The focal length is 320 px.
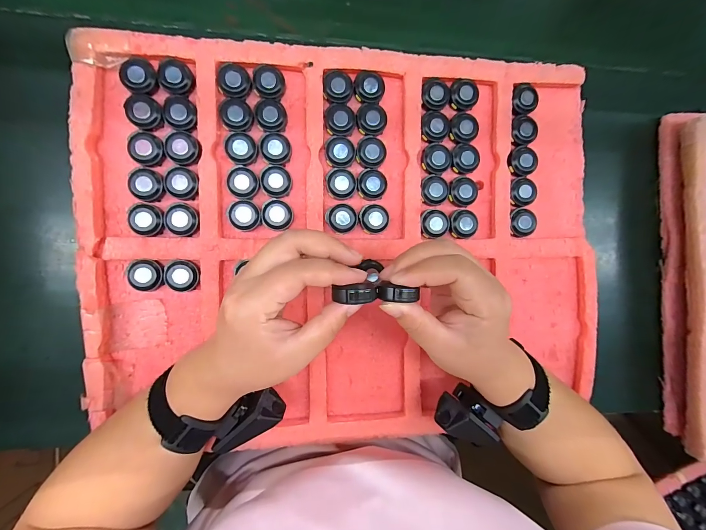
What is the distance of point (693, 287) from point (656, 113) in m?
0.205

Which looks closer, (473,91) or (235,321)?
(235,321)

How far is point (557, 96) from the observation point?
1.119 feet

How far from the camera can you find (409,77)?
312 mm

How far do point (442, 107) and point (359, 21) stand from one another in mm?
137

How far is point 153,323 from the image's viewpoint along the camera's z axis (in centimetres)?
29.6

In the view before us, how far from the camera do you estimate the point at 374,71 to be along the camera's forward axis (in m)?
0.309

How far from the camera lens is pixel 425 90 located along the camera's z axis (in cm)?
31.6

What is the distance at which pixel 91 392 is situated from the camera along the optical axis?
0.282 m

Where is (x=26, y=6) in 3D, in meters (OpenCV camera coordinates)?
(-0.314, -0.248, 0.304)

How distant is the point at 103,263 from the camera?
0.935ft

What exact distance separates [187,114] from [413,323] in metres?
0.270

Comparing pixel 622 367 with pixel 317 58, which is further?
pixel 622 367

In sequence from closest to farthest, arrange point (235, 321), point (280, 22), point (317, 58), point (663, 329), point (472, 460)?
point (235, 321) < point (317, 58) < point (280, 22) < point (663, 329) < point (472, 460)

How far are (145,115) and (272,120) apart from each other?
11.0 centimetres

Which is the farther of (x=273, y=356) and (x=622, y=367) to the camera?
(x=622, y=367)

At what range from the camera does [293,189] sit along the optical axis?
314 millimetres

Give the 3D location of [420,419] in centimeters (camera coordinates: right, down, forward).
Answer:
(6.9, 15.9, 32.5)

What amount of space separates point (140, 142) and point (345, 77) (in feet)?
0.644

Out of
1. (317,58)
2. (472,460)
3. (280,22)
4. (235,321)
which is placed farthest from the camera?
(472,460)

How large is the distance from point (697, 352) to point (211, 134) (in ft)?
1.824

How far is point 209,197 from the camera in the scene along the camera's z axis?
292mm

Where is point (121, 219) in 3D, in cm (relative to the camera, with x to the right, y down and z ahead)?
(-21.6, -4.3, 29.5)
